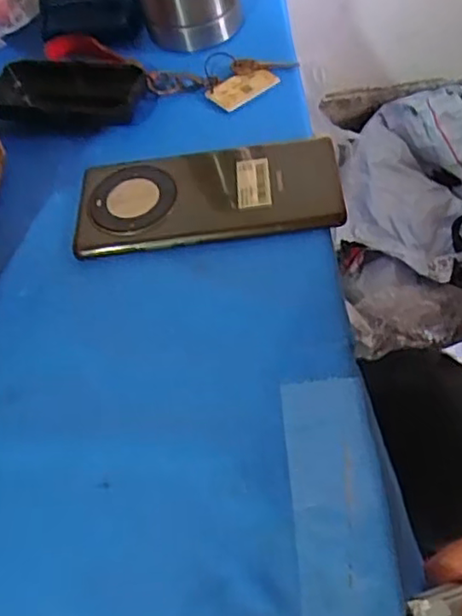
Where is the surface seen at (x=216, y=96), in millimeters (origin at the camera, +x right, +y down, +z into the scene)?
(-10, -153, 454)

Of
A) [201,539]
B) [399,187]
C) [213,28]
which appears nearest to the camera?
[201,539]

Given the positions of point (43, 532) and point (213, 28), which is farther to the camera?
point (213, 28)

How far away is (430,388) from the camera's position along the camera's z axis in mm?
492

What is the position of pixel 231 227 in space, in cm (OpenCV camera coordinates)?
(0.1, -4.9, 38.4)

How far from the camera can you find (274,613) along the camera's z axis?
10.85 inches

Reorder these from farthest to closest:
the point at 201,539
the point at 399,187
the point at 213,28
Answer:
the point at 399,187
the point at 213,28
the point at 201,539

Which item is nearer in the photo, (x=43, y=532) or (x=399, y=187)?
(x=43, y=532)

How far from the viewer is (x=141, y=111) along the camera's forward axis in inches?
17.82

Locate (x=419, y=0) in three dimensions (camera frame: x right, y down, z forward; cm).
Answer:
(25.3, -41.3, 80.4)

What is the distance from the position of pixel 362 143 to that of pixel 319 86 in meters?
0.104

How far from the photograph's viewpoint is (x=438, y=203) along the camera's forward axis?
93.9 centimetres

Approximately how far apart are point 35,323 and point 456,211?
73.5 centimetres

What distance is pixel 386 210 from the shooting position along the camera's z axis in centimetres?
93.5

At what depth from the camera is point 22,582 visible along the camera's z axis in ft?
0.996

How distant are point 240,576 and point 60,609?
77mm

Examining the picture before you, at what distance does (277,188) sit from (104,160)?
125 mm

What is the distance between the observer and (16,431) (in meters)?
0.343

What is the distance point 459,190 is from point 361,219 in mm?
177

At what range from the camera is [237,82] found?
45.7cm

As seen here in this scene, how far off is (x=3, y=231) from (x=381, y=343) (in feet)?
2.188

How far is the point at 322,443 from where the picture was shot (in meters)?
0.311
